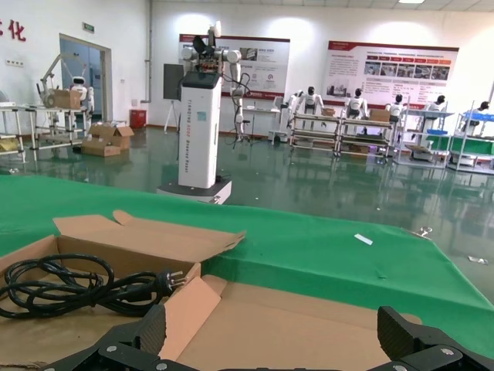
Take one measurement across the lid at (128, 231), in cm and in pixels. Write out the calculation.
True span ≈ 31.8 cm
Opposite edges: (55, 218), (227, 249)
Span in pixels = √((227 − 55)² + (249 − 218)²) = 175 px
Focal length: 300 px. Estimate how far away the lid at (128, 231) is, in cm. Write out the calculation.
Depth = focal length × true span ÷ span in pixels = 300 × 31.8 ÷ 175 = 54.5 cm
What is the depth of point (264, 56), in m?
6.245
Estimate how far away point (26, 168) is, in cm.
373.6
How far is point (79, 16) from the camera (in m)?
5.283
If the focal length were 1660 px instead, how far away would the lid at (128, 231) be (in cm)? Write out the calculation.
Depth = focal length × true span ÷ span in pixels = 1660 × 31.8 ÷ 175 = 301.6 cm
